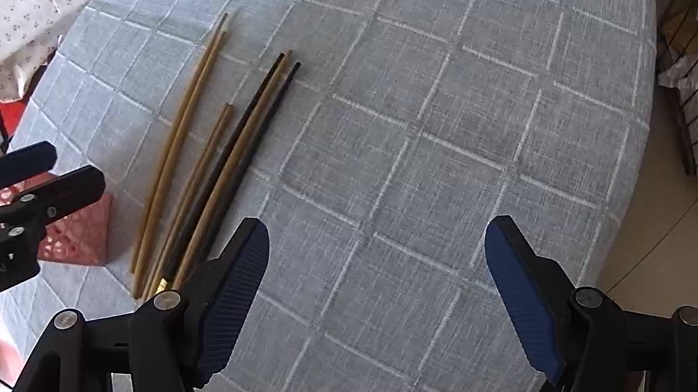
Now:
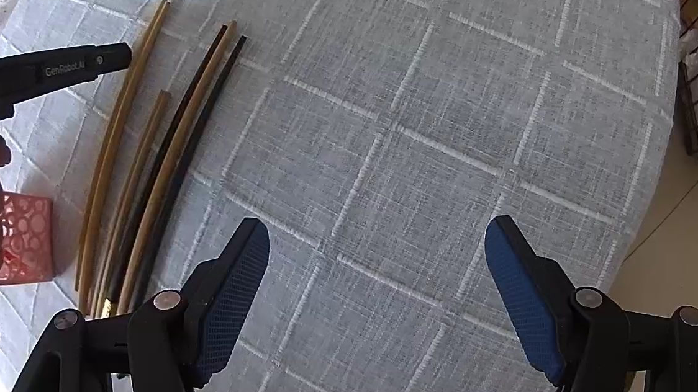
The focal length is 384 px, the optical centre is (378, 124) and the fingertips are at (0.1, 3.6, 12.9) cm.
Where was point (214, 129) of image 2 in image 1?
[273, 135]
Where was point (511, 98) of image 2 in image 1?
[511, 111]
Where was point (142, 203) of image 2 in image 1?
[205, 195]
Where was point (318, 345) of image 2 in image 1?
[354, 310]
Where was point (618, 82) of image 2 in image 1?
[599, 96]
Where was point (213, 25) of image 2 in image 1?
[271, 53]
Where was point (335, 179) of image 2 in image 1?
[373, 173]
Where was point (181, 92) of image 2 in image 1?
[243, 105]
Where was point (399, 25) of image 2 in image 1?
[424, 55]
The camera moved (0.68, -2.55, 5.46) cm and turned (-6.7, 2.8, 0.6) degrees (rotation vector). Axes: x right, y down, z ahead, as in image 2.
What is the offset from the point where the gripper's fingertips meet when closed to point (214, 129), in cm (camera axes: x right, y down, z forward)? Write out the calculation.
In image 1: (273, 135)
Lens distortion: too large to triangulate
Depth by eye ≈ 20.9 cm
Right of the camera ≈ -9.6 cm
Down from the camera ≈ 0.3 cm
From the fingertips = (right, down, depth) − fingertips = (-9.6, 0.3, 20.9) − (0.1, 3.6, 12.9) = (-9.7, -3.3, 8.0) cm
Between the fingers? no
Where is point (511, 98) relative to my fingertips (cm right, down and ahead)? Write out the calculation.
In image 1: (511, 111)
Lens distortion: small
Corrected for the turn = (511, 111) rotated by (6.7, -2.8, -0.6) degrees = (491, 65)
Shift in y = 65 − 98 = -33 px
Pixels from centre = 65 − 124 = -59 px
Depth = (focal length × move down − pixels from centre × move ahead) / shift = (384 × (-2.55) − (-59) × 5.46) / (-33) = (-979.2 − (-322.14)) / (-33) = -657.06 / (-33) = 19.9 cm
Right of the camera ≈ 7.2 cm
Down from the camera ≈ -1.4 cm
From the fingertips = (right, down, depth) − fingertips = (7.2, -1.4, 19.9) − (0.1, 3.6, 12.9) = (7.1, -5.0, 7.0) cm
Between the fingers? no
